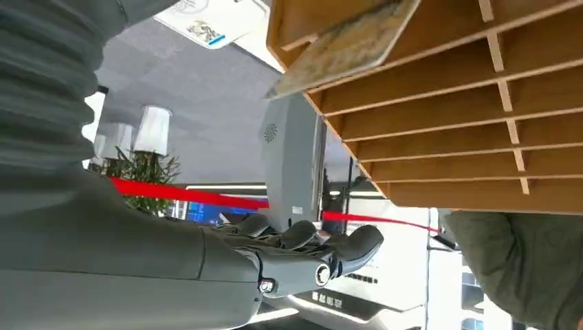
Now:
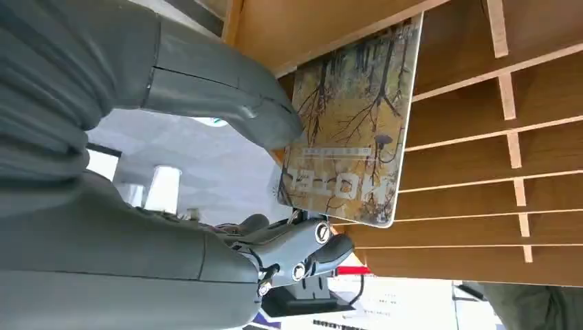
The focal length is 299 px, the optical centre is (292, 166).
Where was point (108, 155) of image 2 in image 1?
[96, 93]
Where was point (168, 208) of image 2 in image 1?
[158, 150]
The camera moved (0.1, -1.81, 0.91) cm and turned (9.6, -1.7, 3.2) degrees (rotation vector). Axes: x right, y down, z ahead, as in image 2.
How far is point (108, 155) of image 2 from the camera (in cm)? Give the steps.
Match in image 1: (96, 93)
Lens distortion: small
Without the rotation = (96, 93) rotated by (-9.6, 1.7, -3.2) degrees = (110, 156)
Shift in x = 110 - 108 = 2 px, too small to triangulate
Depth by eye ≈ 248.3 cm
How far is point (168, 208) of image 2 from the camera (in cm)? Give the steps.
Match in image 1: (158, 150)
Lens distortion: small
Without the rotation = (158, 150) rotated by (-9.6, 1.7, -3.2) degrees = (168, 207)
Shift in y = 207 - 208 = -1 px, too small to triangulate
Depth by eye ≈ 269.0 cm
